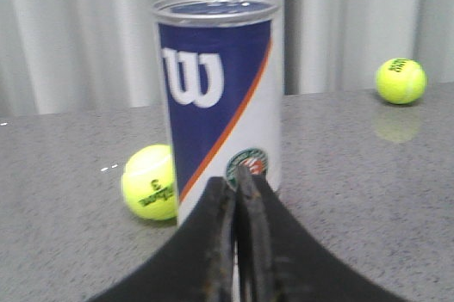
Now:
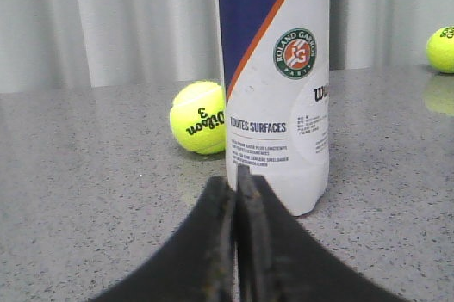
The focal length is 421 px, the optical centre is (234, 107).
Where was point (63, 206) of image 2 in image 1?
[11, 295]
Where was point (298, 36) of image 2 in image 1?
[249, 155]
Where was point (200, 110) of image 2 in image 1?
[153, 182]
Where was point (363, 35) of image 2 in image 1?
[317, 61]
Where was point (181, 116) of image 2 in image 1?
[133, 187]
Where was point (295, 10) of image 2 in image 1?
[246, 134]
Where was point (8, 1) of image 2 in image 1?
out of view
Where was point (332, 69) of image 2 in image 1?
[285, 94]
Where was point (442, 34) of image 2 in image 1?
[391, 67]
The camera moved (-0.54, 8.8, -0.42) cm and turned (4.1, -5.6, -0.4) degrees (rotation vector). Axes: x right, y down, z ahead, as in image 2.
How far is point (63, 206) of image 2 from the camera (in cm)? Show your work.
Match in image 1: (11, 295)
Lens distortion: small
With the camera's turn undone = (11, 295) rotated by (-4.1, 5.6, 0.4) degrees = (53, 321)
Parallax in y = 321 - 206 = 115 px
Pixels from centre = 321 - 107 = 214 px
Depth = (focal length * move down - pixels from centre * move ahead) / parallax = (421 * 8.8 - 214 * (-0.42)) / 115 = (3704.8 - (-89.88)) / 115 = 3794.68 / 115 = 33.0 cm
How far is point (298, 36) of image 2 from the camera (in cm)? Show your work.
Match in image 1: (249, 155)
Lens distortion: small
With the camera's turn undone = (249, 155) rotated by (-4.1, 5.6, 0.4) degrees = (290, 187)
Parallax in y = 187 - 36 = 151 px
Pixels from centre = 187 - 107 = 80 px
Depth = (focal length * move down - pixels from centre * move ahead) / parallax = (421 * 8.8 - 80 * (-0.42)) / 151 = (3704.8 - (-33.6)) / 151 = 3738.4 / 151 = 24.8 cm
